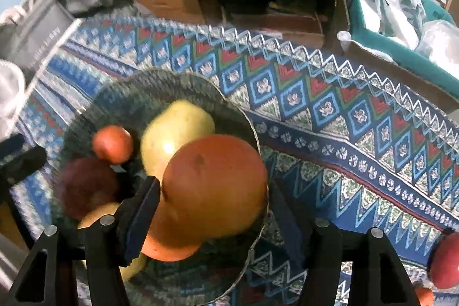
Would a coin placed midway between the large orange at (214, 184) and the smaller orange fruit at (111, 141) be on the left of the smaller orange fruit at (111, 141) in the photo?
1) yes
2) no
2)
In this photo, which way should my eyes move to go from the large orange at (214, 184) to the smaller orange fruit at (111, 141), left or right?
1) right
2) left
2)
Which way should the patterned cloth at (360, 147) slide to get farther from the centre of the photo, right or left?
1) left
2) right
2)
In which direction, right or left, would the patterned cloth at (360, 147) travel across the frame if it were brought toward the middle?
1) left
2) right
1)
